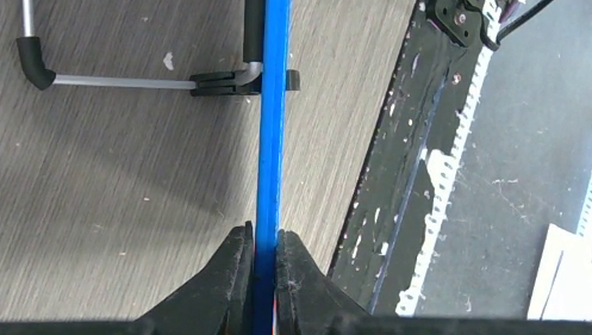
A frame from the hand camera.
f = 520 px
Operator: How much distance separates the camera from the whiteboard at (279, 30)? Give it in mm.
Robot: Roughly 122 mm
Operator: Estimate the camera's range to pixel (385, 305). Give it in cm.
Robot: Roughly 46.7 cm
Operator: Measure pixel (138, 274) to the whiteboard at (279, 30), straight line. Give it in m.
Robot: Roughly 0.226 m
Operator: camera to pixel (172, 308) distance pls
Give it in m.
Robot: Roughly 0.083 m
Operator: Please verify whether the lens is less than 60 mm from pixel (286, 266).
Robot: No
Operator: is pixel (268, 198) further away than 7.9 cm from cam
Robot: Yes
